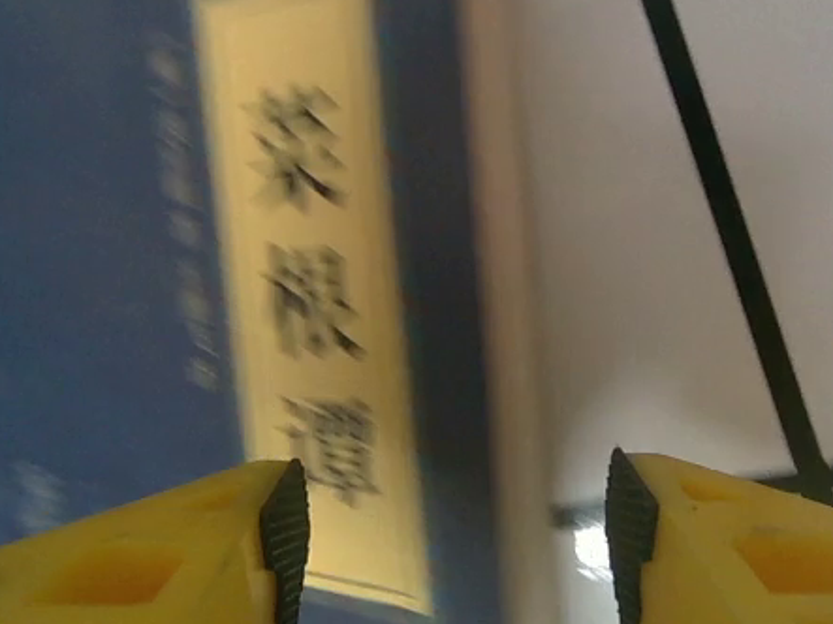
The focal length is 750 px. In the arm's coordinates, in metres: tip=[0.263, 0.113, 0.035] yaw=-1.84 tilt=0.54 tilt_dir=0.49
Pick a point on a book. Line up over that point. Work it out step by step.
Book: at (177, 271)
Spot straight below the gripper: (483, 464)
Error right in the picture ~ -0.053 m
Error up in the picture ~ 0.025 m
Picture right, in the arm's axes = (cos(yaw), sin(yaw)) = (cos(-1.84), sin(-1.84)) = (-0.266, -0.964)
Picture up, in the arm's axes = (-sin(yaw), cos(yaw)) = (0.964, -0.266)
Move = error right * picture right + error up * picture up = -0.053 * (-0.266, -0.964) + 0.025 * (0.964, -0.266) = (0.038, 0.044) m
New position = tip + move = (0.263, 0.113) + (0.038, 0.044) = (0.301, 0.157) m
Length of the move = sqrt(0.038**2 + 0.044**2) = 0.058 m
Already lined up (within 0.02 m)? 0.058 >= 0.02, so no
